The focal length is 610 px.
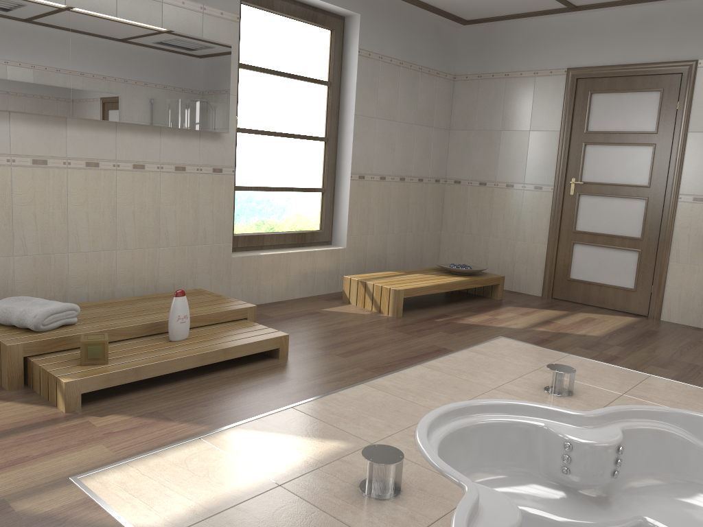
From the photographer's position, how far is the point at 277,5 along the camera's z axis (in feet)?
15.5

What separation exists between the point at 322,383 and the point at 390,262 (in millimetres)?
2964

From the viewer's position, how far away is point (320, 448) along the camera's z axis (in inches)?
95.8

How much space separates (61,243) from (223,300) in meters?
1.01

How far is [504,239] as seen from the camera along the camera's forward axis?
20.0 feet

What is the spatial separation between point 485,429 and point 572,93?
3742 mm

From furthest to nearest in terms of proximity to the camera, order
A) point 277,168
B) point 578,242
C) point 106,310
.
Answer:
point 578,242 → point 277,168 → point 106,310

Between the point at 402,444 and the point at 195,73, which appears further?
the point at 195,73

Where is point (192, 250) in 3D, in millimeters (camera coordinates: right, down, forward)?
(-1122, -95, 4300)

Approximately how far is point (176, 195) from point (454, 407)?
2.38 m

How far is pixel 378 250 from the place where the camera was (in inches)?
230

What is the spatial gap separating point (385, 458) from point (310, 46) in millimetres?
3907

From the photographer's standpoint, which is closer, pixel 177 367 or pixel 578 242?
pixel 177 367

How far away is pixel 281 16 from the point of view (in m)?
4.81

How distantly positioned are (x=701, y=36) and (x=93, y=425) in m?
5.11

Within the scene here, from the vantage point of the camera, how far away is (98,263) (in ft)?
12.5

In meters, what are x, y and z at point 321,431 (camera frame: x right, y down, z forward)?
(-0.13, 0.72, 2.58)

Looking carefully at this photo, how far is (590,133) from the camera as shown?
547 cm

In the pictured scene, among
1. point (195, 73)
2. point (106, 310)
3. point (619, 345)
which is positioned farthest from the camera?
point (619, 345)

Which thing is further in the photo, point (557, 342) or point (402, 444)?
point (557, 342)

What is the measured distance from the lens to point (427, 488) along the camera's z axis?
2177 mm

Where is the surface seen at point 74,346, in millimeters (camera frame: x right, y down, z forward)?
(-1369, 412, 3008)

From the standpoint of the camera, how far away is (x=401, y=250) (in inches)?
241
